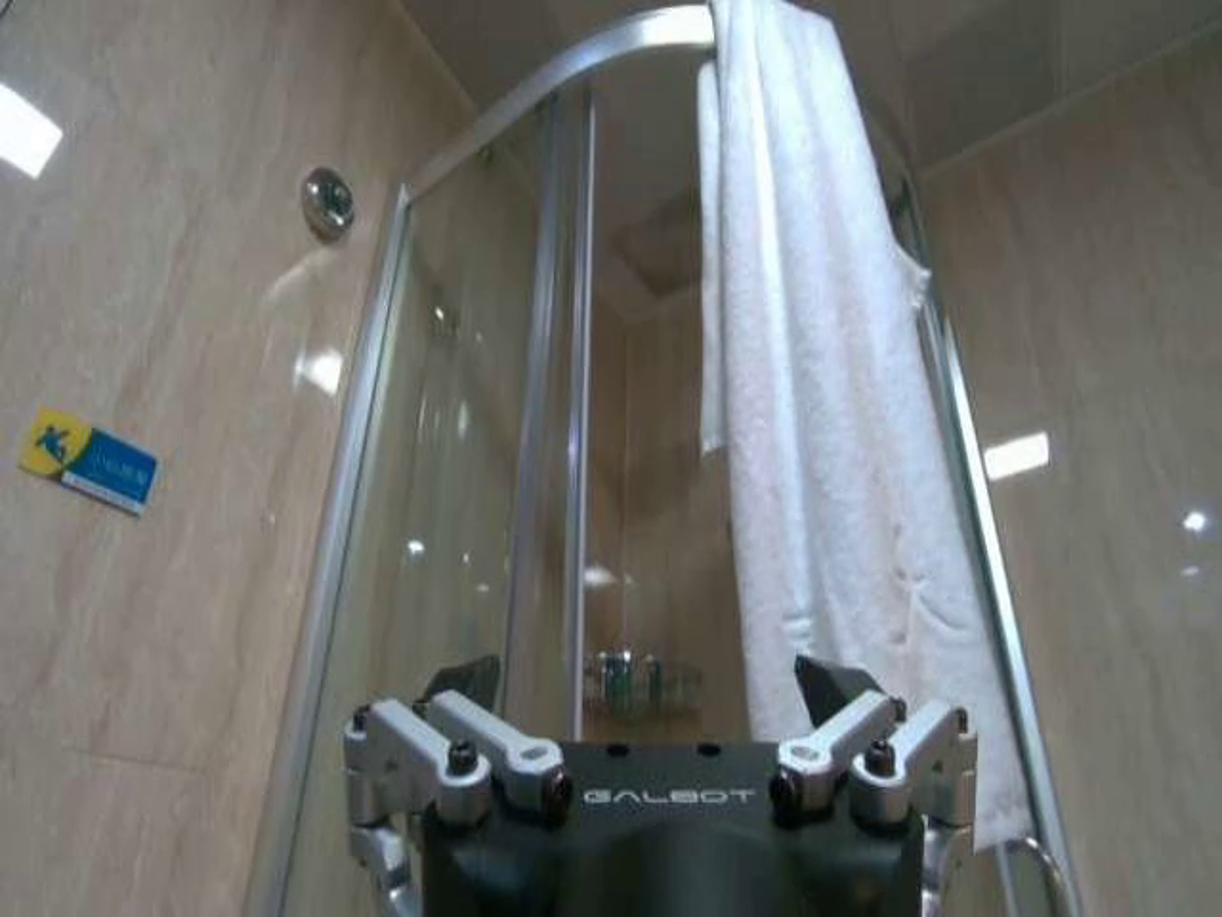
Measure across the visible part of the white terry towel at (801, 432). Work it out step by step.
Real span ≈ 21.5 cm
Edges: (727, 448), (933, 405)
Span in pixels = √((933 - 727)² + (448 - 405)²) = 210 px
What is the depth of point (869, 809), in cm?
11.8
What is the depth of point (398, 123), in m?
1.243
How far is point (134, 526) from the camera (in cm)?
73.3
